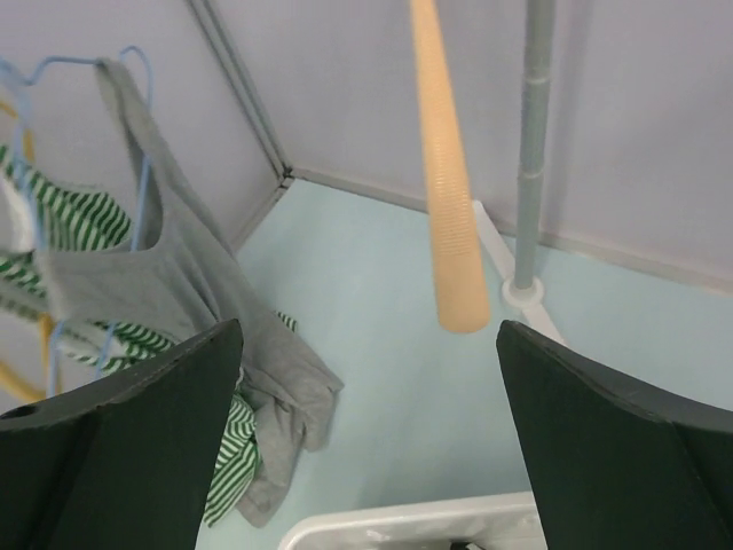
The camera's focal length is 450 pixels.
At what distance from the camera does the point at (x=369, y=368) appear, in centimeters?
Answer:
About 63.6 centimeters
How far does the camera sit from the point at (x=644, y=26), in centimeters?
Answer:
About 41.8 centimeters
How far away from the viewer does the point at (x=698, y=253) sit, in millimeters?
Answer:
About 598 millimeters
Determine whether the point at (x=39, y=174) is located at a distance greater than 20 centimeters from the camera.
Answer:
Yes
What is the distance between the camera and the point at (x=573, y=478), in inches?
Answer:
About 3.7 inches
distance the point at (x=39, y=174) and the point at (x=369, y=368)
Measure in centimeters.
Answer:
About 44.3 centimeters
